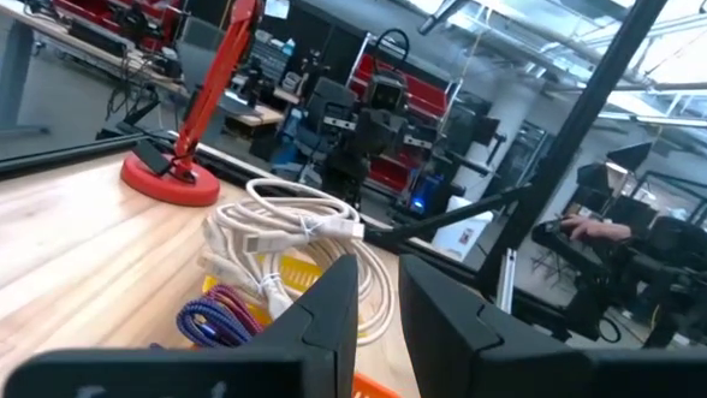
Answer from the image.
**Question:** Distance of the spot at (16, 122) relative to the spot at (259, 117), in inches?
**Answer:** 71.7 in

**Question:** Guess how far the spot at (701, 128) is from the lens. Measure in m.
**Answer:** 4.412 m

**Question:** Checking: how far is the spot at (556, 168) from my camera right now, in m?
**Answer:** 0.732 m

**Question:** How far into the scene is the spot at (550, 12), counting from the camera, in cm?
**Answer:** 449.5 cm

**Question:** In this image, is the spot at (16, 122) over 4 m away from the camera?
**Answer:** no

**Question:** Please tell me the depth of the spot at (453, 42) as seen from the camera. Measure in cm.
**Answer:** 496.6 cm

